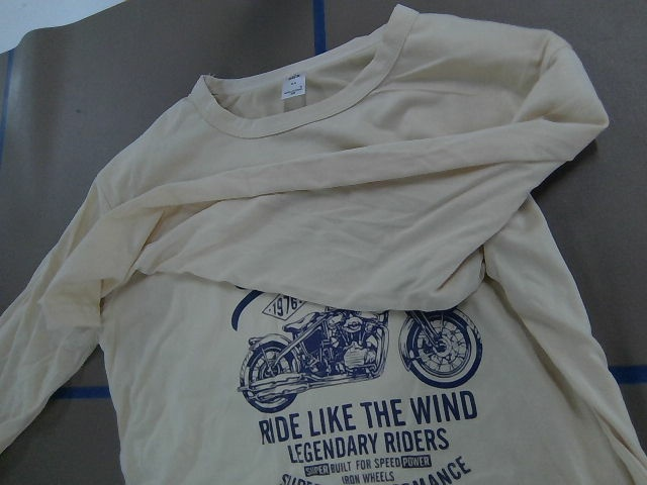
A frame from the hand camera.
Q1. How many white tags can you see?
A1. One

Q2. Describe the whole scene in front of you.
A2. A cream long-sleeved shirt lies on a dark brownish-grey surface marked with blue lines. A fold of its fabric lies across the upper part of the shirt, covering the top of a dark blue motorcycle print. The text below the motorcycle includes "RIDE LIKE THE WIND" and "LEGENDARY RIDERS".

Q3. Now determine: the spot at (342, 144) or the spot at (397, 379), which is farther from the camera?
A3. The spot at (342, 144)

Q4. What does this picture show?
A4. It shows a cream long-sleeved shirt with a dark blue motorcycle print, lying partly folded on a dark surface.

